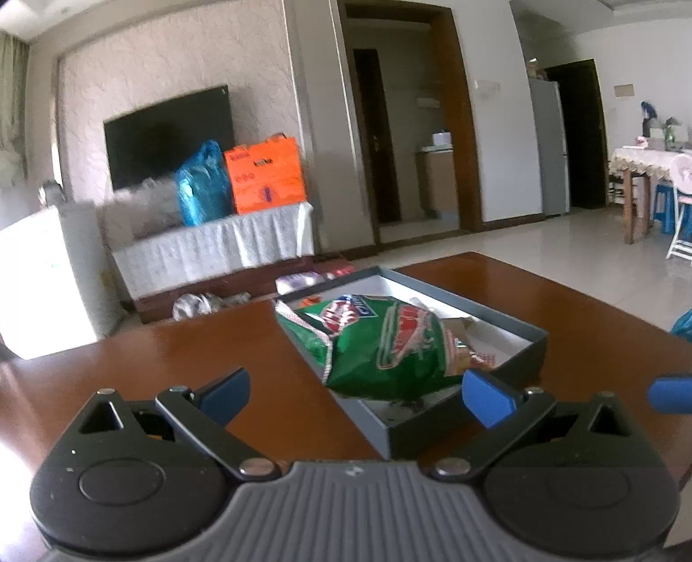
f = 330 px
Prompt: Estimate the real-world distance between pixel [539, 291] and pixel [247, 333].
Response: 0.39 m.

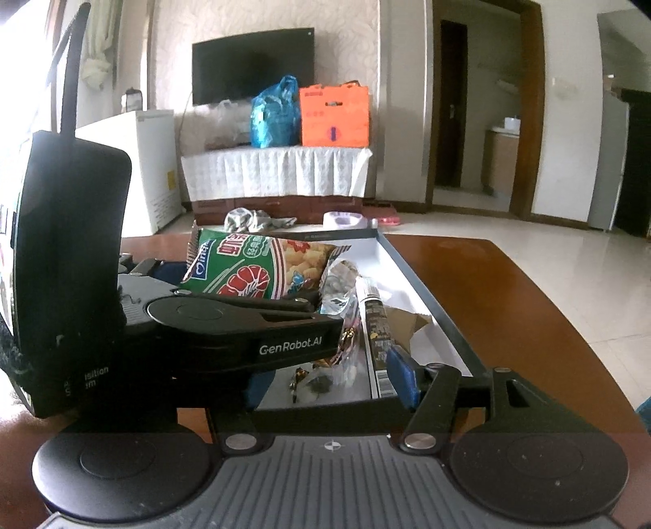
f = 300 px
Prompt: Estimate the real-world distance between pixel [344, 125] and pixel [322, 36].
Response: 0.79 m.

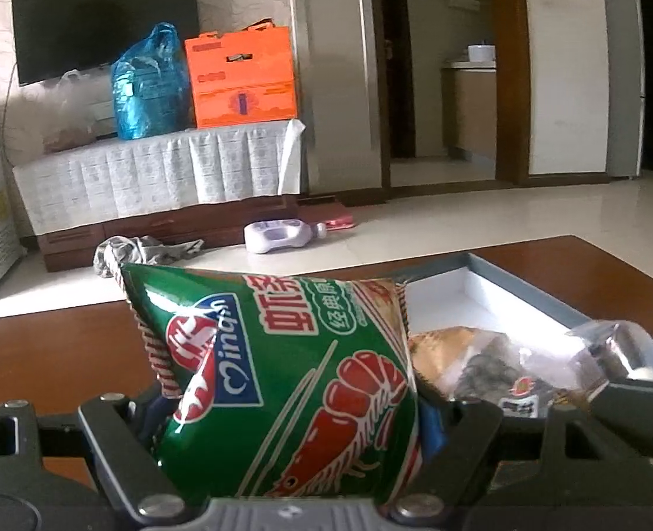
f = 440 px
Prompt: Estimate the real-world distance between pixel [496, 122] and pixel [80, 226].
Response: 2.32 m.

